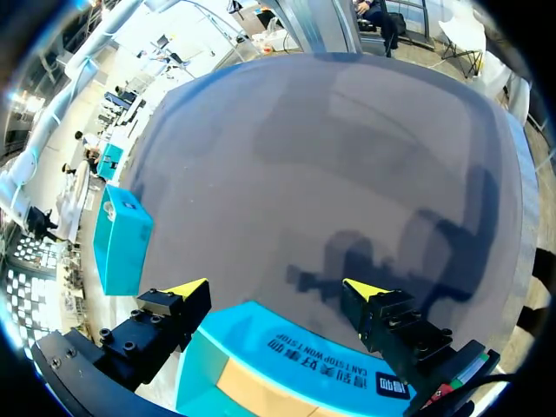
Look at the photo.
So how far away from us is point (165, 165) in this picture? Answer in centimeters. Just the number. 52.9
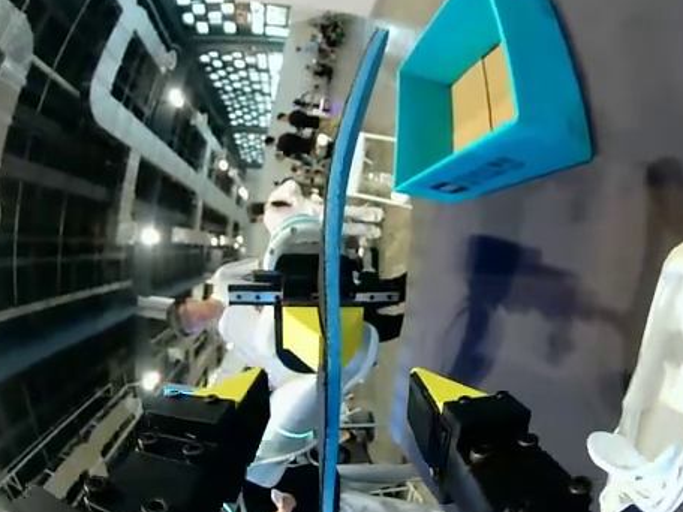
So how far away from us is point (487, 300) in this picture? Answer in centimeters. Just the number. 49.7
